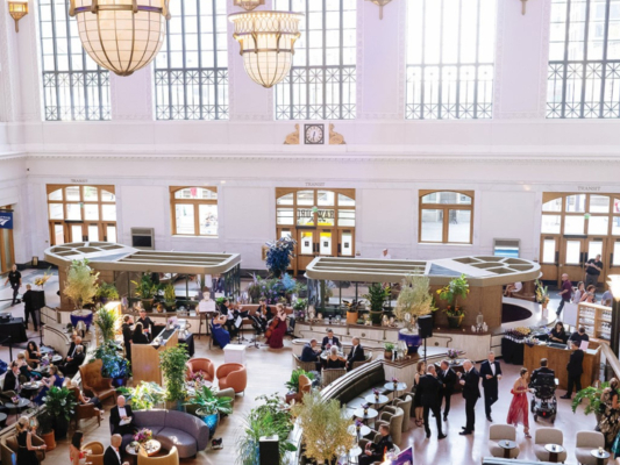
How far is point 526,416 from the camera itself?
517 inches

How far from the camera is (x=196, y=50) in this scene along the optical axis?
79.6ft

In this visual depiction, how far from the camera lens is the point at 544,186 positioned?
22.7 m

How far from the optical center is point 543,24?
22.1m

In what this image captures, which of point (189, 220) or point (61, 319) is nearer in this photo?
point (61, 319)

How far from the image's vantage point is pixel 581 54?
73.0ft

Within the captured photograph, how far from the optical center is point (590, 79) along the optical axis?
22293mm

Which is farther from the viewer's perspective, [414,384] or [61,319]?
[61,319]

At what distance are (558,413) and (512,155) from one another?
10.2 meters

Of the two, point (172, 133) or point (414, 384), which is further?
point (172, 133)

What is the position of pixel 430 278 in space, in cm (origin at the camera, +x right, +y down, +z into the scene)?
(280, 107, 1738)

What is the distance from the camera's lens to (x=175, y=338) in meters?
15.5

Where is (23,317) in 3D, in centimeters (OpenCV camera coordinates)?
(-764, 228, 1939)

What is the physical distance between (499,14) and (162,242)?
42.7ft

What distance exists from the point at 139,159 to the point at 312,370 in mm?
12656

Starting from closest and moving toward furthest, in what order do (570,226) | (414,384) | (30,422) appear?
(30,422)
(414,384)
(570,226)

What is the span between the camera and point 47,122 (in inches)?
993

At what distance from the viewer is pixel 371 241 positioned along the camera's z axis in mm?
24191

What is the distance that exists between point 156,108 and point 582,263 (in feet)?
47.5

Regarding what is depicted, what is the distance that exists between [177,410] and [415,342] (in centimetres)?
579

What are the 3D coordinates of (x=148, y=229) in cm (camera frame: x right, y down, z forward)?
(-557, -10, 2525)

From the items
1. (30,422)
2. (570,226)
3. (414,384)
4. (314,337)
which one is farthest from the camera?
(570,226)

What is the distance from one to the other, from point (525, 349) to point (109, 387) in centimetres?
859
